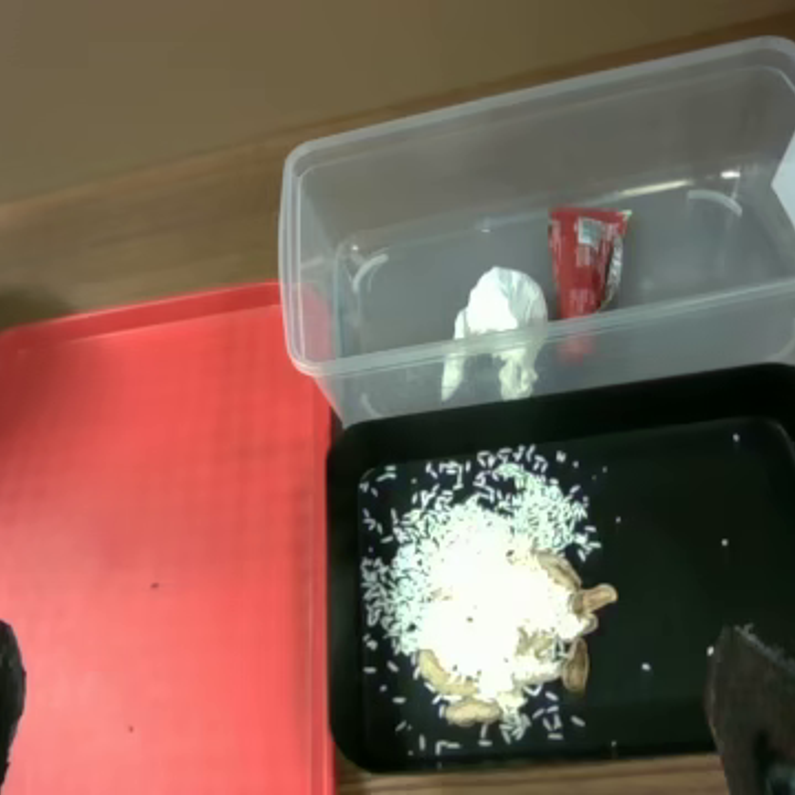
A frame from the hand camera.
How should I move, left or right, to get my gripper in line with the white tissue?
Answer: right
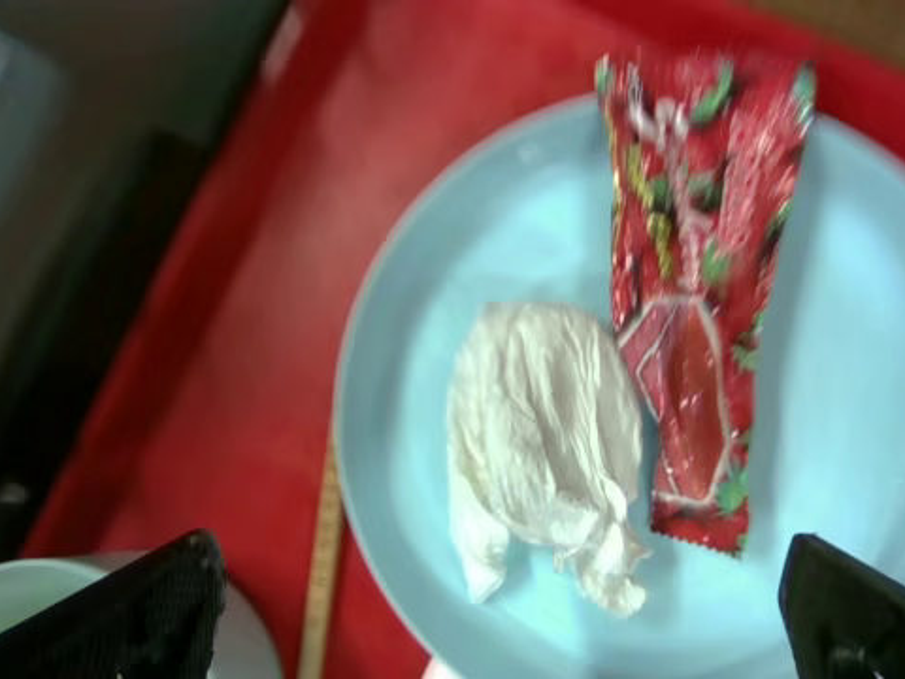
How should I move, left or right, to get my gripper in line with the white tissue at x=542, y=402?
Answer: right
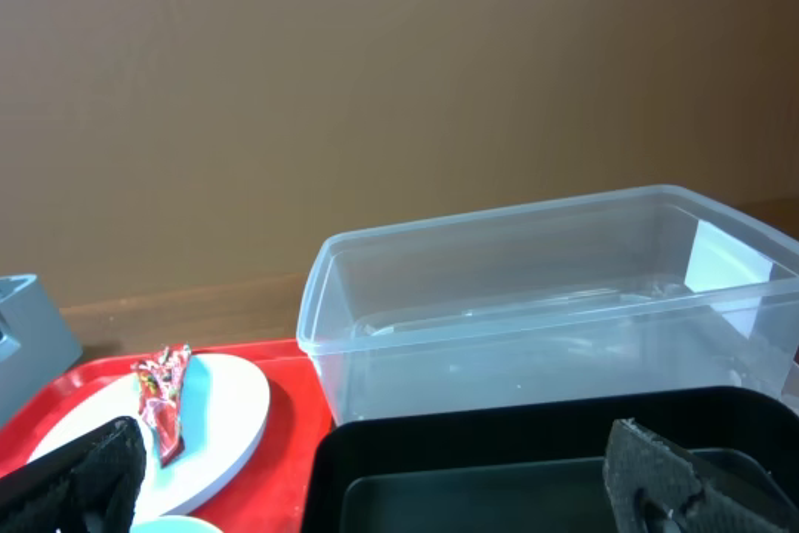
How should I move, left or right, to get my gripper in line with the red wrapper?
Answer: left
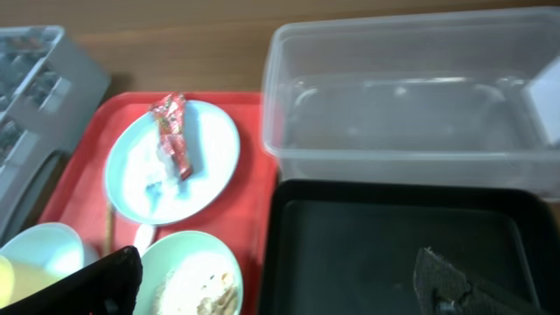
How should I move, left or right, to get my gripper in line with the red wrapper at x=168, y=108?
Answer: left
